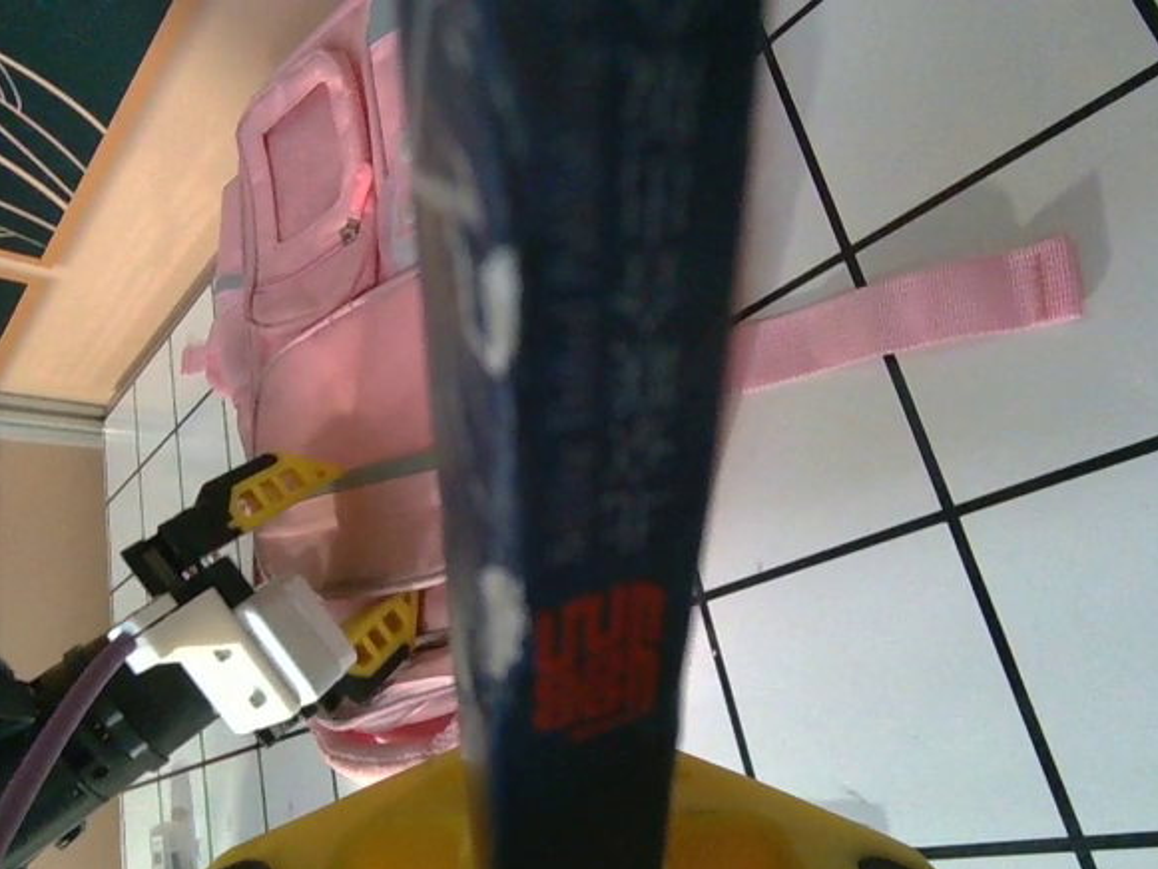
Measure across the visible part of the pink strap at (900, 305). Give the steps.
Physical span ~ 2.6 cm
Edges: (894, 277), (911, 349)
Span in the image = sqrt((911 - 894)**2 + (349 - 277)**2) = 74 px
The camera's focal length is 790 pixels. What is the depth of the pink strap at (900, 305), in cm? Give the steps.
Distance = focal length * physical span / span in the image = 790 * 2.6 / 74 = 27.8 cm
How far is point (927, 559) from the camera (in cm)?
25.7
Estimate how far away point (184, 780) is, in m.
0.660
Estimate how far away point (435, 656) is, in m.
0.343
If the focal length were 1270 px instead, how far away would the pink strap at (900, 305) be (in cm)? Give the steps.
Distance = focal length * physical span / span in the image = 1270 * 2.6 / 74 = 44.6 cm
